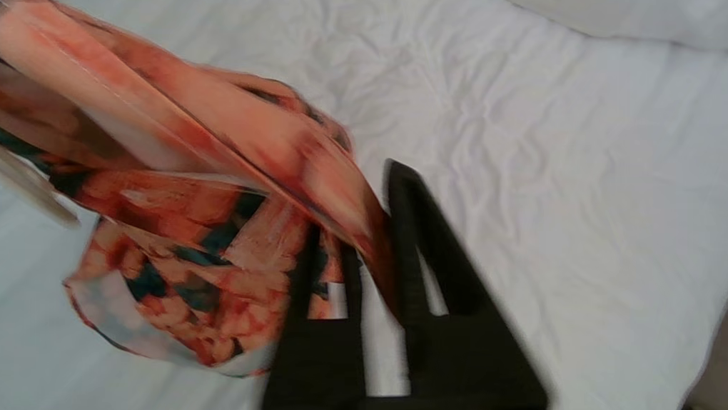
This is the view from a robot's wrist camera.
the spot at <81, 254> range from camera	24.6 inches
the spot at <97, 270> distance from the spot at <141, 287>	2.5 inches
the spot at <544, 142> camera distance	28.3 inches
